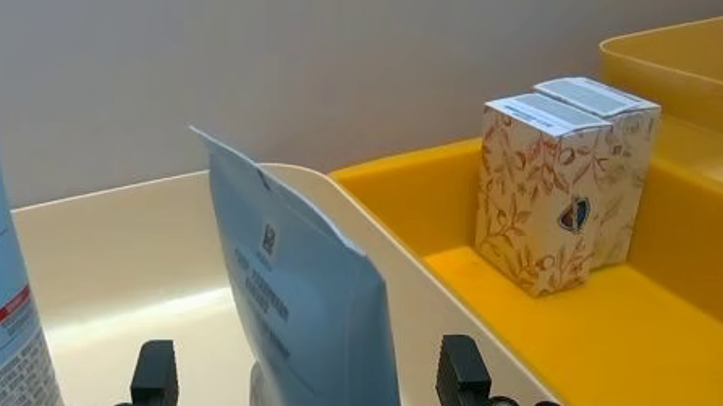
Estimate the actual length of the white carton at [537, 220]. Use centimeters. A rough figure will do. Leave out the unit. -> 11
The white carton at [537, 220] width in centimeters? A rough figure will do. Leave out the unit. -> 7
what depth is the small yellow bin at [678, 350] at
Use centimeters. A rough figure will do. Leave out the unit. -> 32
